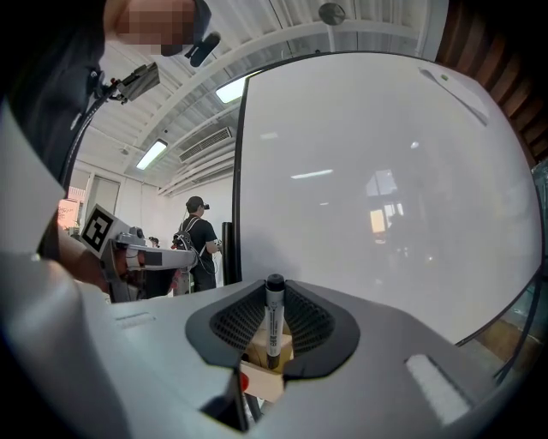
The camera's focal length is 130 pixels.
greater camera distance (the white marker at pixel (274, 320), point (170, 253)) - point (170, 253)
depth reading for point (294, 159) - 9.1 in
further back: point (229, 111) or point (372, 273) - point (229, 111)
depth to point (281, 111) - 10.3 in
